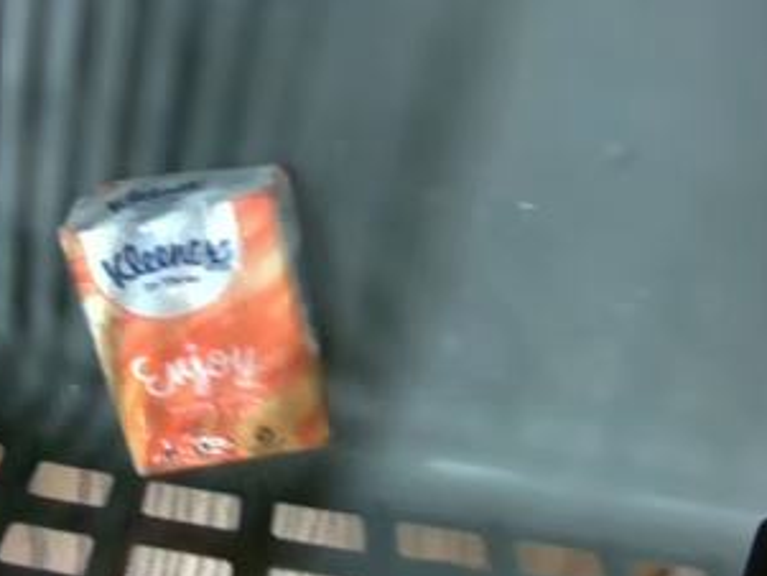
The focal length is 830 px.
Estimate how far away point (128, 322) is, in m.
0.199
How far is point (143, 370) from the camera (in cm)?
20.5
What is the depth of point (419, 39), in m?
0.202
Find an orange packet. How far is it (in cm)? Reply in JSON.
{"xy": [179, 243], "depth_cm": 19.3}
